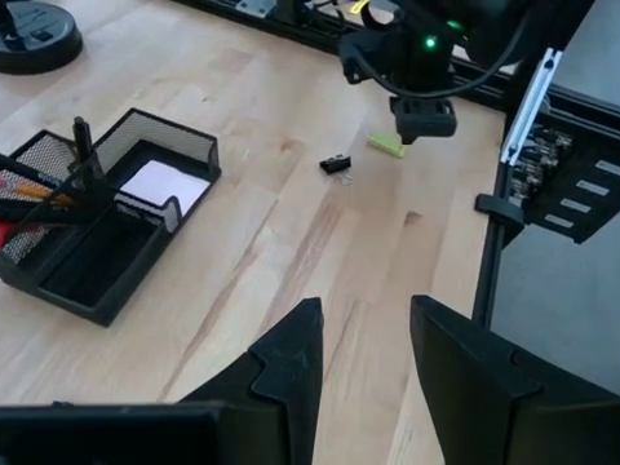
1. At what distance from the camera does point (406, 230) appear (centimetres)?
Around 46.1 centimetres.
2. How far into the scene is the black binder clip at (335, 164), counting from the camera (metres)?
The black binder clip at (335, 164) sits about 0.497 metres away.
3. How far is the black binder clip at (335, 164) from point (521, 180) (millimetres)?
I get 385 millimetres.
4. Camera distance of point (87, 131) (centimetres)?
It's roughly 32.5 centimetres from the lens.
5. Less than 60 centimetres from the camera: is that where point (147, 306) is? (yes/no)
Yes
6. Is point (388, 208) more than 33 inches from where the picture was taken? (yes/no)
No
